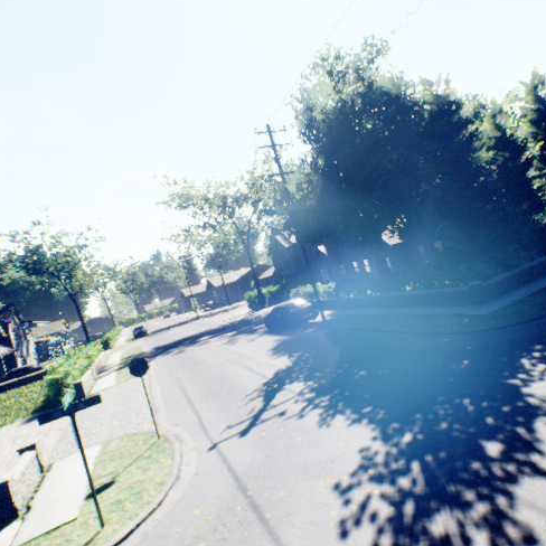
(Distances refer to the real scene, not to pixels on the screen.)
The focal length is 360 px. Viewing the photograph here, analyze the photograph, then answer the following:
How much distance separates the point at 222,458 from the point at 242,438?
81cm

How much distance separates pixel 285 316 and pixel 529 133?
17963 mm

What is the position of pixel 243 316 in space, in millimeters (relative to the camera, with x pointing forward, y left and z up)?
(40591, 3107, -4736)

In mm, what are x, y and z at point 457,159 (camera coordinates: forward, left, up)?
(15702, -8539, 5256)

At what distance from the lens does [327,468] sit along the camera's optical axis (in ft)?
21.3

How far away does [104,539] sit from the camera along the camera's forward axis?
21.3 ft

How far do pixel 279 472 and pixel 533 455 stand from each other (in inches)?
167

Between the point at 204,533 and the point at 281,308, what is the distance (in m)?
17.1

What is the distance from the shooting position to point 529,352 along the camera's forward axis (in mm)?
8401

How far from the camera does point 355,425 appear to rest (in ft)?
25.2

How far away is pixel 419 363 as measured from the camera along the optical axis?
1007cm

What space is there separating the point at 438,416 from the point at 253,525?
392cm

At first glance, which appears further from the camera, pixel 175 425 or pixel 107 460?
pixel 175 425

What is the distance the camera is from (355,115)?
59.8ft

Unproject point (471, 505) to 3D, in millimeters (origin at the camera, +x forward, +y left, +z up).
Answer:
(4599, -2618, -3033)

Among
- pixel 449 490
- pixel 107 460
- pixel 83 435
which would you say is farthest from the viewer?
pixel 83 435

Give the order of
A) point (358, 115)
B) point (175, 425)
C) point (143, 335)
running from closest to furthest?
point (175, 425), point (358, 115), point (143, 335)

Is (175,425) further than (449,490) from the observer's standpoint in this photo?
Yes

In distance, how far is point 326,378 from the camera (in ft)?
37.1

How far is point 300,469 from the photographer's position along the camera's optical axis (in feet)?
22.1

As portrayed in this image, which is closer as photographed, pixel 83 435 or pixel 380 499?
pixel 380 499

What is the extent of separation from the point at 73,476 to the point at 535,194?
22.3m

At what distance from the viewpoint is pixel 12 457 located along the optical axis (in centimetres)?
1360
